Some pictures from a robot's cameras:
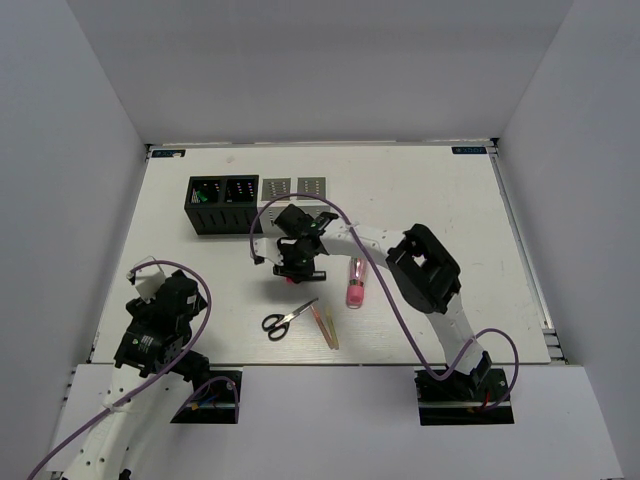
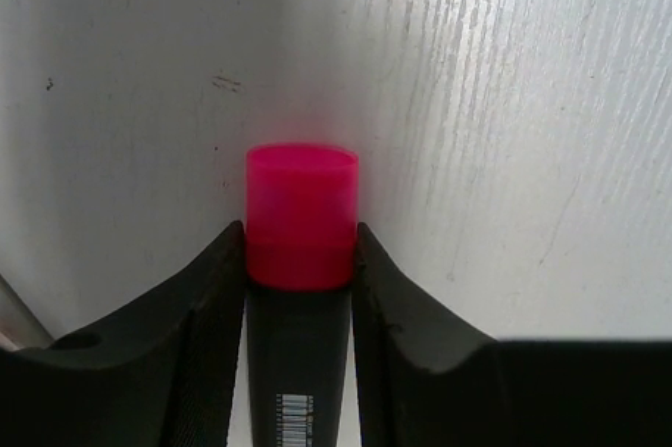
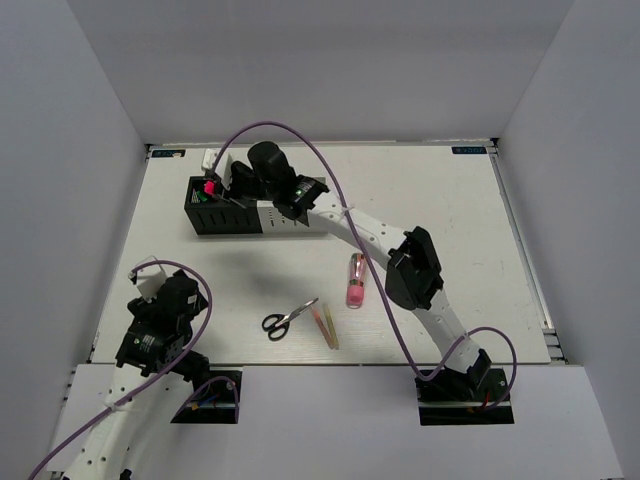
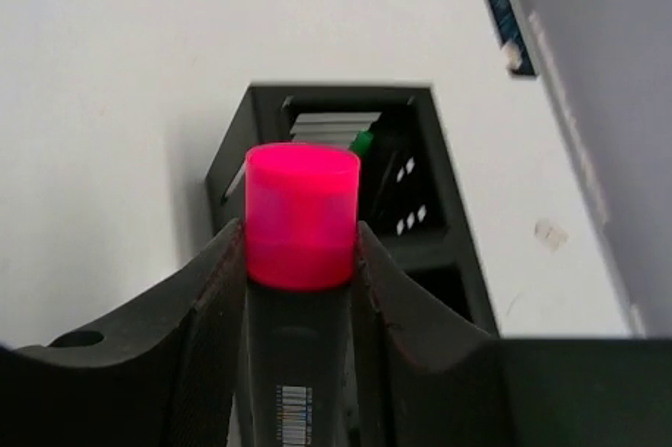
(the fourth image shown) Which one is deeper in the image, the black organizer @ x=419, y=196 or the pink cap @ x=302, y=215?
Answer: The black organizer.
